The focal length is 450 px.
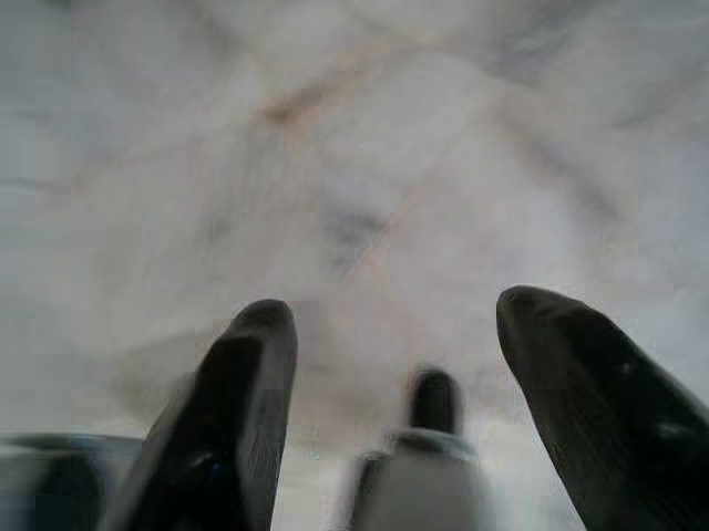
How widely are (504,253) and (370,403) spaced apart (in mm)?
294

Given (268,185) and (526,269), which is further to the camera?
(268,185)

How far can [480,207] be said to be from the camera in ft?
2.248

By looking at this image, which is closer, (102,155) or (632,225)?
(632,225)

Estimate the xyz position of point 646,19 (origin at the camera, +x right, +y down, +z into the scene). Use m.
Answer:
(0.539, -0.451, 0.821)

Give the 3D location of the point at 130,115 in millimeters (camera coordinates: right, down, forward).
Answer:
(-418, -275, 829)

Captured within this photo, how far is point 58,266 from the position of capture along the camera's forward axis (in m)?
0.814

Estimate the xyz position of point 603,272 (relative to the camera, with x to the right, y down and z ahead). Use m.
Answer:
(0.361, 0.014, 0.647)

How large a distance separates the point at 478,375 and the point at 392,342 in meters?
0.128

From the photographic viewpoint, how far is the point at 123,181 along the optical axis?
2.672 ft

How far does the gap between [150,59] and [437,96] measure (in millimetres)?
544

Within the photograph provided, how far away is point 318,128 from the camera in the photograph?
2.504 ft

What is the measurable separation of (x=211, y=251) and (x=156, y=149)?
23.2cm

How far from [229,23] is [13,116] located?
0.452 m

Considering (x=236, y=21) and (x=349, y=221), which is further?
(x=236, y=21)

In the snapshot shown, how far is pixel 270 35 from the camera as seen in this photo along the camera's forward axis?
2.703 ft

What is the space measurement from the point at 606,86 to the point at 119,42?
911mm

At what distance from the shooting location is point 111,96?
83.9cm

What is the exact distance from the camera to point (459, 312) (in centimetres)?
65.1

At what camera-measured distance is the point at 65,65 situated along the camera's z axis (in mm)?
858

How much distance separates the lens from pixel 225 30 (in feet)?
2.742
